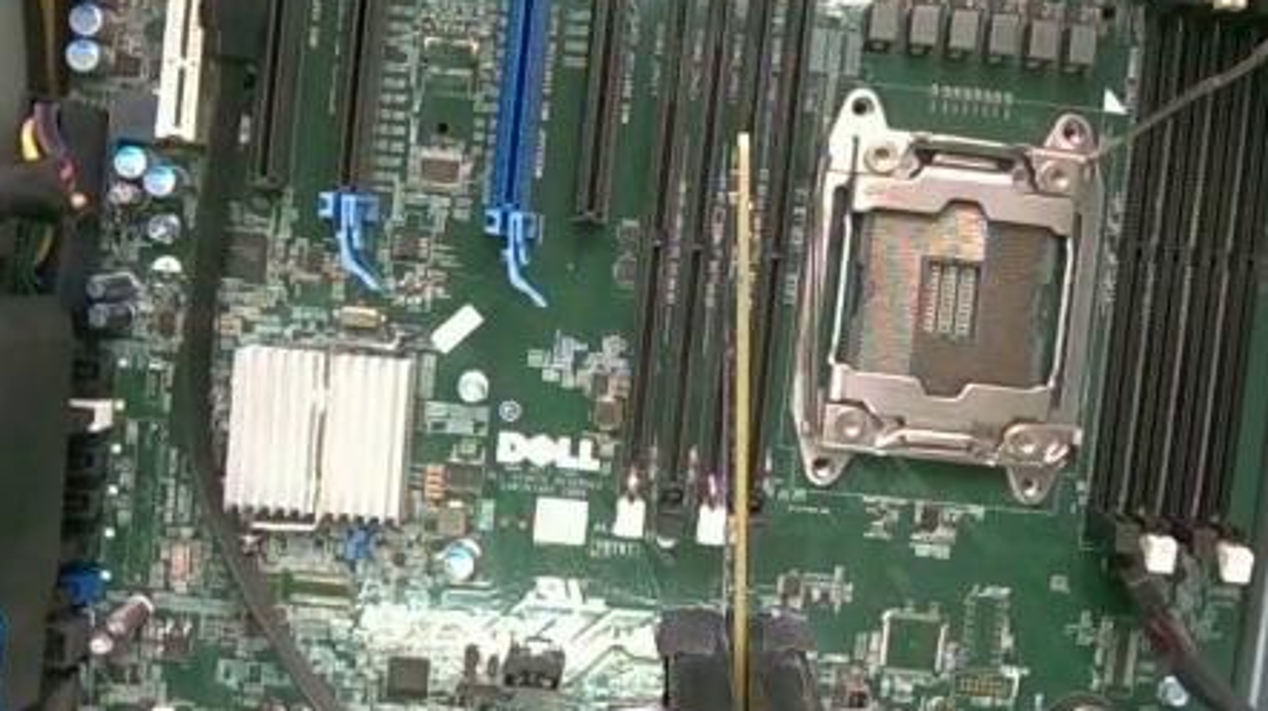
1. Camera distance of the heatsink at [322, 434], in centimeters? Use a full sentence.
The heatsink at [322, 434] lies at roughly 28.8 centimeters from the camera.
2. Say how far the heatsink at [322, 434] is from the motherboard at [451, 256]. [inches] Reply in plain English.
Straight-line distance, the heatsink at [322, 434] to the motherboard at [451, 256]: 2.2 inches.
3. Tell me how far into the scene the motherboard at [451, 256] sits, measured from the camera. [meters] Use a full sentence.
In camera coordinates, the motherboard at [451, 256] has a depth of 0.293 meters.
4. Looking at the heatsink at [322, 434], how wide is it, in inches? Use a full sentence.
For the heatsink at [322, 434], the width is 1.8 inches.
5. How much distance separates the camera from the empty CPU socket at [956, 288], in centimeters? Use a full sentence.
From the lens, the empty CPU socket at [956, 288] is about 29.6 centimeters away.
